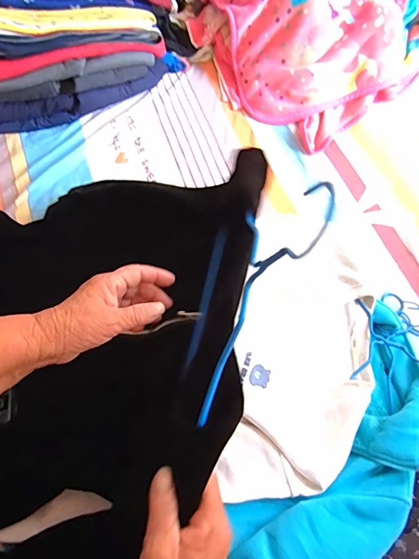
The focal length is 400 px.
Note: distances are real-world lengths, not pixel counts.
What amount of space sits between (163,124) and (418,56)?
0.786 metres

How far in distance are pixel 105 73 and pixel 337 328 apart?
0.750 metres

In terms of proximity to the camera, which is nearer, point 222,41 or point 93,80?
point 93,80

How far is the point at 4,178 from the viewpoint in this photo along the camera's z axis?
0.862 metres

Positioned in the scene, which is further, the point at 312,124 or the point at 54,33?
the point at 312,124

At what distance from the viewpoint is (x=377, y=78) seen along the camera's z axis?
1.000 metres

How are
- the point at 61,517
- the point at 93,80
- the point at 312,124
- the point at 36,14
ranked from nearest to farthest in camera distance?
1. the point at 61,517
2. the point at 36,14
3. the point at 93,80
4. the point at 312,124

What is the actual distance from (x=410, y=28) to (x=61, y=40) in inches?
40.49

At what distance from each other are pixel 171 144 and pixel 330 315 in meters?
0.571

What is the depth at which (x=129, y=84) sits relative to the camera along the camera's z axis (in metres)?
0.955

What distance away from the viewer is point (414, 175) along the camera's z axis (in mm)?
1013

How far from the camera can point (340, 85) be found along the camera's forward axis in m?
1.002

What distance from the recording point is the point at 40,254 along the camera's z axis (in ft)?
2.227

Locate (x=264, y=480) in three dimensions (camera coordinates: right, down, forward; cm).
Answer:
(7.0, 25.0, 51.7)

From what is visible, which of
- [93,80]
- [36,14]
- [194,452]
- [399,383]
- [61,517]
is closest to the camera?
[194,452]

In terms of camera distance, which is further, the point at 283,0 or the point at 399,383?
the point at 283,0

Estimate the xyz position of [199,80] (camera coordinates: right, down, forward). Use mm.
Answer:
(-25, -536, 1051)

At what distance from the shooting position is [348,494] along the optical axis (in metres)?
0.541

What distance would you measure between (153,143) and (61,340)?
0.730m

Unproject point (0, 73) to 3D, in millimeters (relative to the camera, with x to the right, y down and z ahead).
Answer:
(-431, -428, 816)

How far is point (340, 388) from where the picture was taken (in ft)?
1.952

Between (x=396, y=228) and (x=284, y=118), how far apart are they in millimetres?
391

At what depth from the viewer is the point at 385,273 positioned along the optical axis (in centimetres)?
86.8
